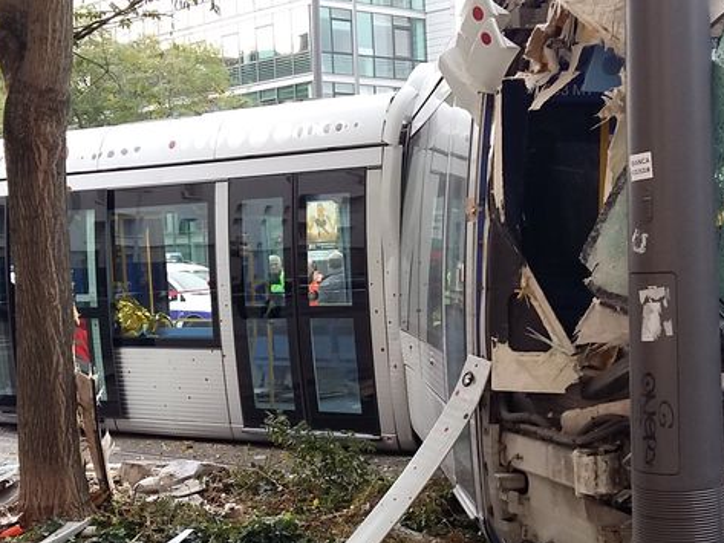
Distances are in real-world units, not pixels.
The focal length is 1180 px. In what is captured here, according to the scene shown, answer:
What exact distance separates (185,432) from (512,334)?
6.65m

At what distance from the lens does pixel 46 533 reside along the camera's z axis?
7.13 meters

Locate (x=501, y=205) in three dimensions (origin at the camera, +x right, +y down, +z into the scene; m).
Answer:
(0.62, -0.29, 5.30)

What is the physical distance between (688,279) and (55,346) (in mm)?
4607

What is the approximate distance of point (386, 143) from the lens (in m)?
9.81

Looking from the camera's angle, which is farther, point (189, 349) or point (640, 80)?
point (189, 349)

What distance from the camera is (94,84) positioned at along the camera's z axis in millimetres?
24938

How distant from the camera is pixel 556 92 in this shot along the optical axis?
197 inches

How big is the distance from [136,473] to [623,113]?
532cm

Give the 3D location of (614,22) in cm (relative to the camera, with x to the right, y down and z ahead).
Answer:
(96, -94, 453)

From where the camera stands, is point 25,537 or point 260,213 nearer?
point 25,537

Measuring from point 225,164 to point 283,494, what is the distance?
12.7ft

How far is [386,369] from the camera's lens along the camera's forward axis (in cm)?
982

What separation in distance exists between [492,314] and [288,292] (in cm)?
519

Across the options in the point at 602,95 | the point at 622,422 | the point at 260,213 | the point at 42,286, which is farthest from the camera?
the point at 260,213

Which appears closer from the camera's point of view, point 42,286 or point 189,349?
point 42,286

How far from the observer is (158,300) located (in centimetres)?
1141

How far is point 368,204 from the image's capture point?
32.3 ft

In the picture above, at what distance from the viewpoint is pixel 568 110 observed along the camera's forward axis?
20.8 ft

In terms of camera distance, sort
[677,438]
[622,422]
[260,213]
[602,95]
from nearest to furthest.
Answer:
[677,438], [622,422], [602,95], [260,213]

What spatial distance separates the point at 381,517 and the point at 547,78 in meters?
2.08

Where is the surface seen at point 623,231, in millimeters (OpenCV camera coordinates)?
(1005, -152, 4530)

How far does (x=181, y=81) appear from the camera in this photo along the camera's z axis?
108ft
